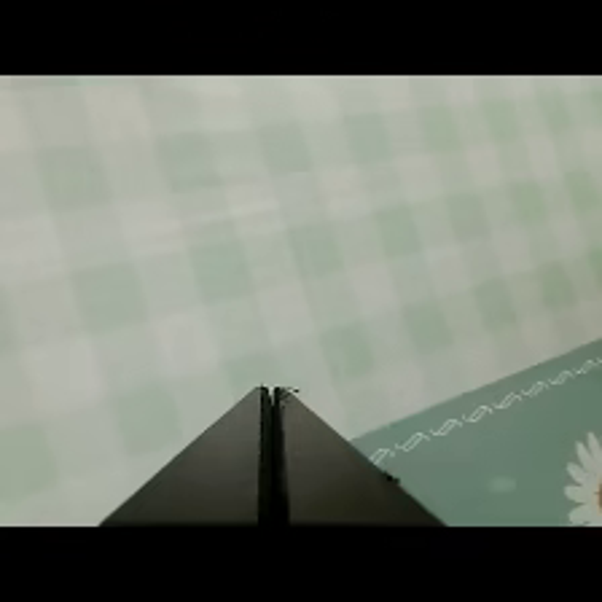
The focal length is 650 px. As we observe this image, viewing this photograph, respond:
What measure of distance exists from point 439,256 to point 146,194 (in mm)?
241

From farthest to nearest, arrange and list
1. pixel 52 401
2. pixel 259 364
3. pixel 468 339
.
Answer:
pixel 468 339 > pixel 259 364 > pixel 52 401

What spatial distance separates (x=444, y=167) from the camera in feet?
1.783

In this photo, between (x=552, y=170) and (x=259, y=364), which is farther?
(x=552, y=170)

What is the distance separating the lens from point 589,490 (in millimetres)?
553

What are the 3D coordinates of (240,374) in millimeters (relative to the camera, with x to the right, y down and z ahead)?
(-27, 42, 429)

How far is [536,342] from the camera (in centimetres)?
55.6

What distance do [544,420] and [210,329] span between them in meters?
0.304

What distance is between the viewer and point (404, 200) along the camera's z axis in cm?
51.8

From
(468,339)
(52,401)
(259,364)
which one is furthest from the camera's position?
(468,339)

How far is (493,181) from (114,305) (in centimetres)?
35.3

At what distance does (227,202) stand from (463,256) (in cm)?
21.1

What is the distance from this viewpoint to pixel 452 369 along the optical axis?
0.510 m

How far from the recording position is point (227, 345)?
0.428 meters

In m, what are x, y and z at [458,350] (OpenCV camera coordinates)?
(0.142, 0.032, 0.516)

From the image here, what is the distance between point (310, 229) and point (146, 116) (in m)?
0.138

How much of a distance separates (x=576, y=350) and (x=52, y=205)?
1.493 ft

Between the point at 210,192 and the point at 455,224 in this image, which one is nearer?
the point at 210,192

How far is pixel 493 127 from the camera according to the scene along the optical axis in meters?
0.579

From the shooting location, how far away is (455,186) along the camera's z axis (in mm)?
546

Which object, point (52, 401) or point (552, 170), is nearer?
point (52, 401)

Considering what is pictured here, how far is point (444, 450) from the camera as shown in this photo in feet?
1.615

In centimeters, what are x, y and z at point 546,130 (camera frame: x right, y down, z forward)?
(25.2, -17.2, 61.2)
